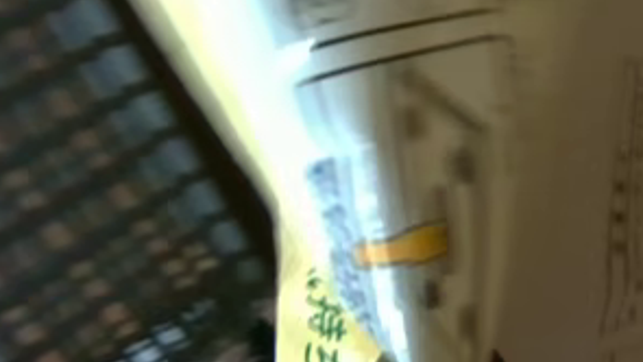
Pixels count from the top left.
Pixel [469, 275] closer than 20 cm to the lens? Yes.
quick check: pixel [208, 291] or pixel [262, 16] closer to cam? Should be pixel [262, 16].
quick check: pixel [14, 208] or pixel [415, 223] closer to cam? Pixel [415, 223].
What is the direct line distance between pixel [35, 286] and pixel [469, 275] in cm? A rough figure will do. About 45 cm, straight-line.
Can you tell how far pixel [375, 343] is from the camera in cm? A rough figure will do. Somewhere near 9 cm.
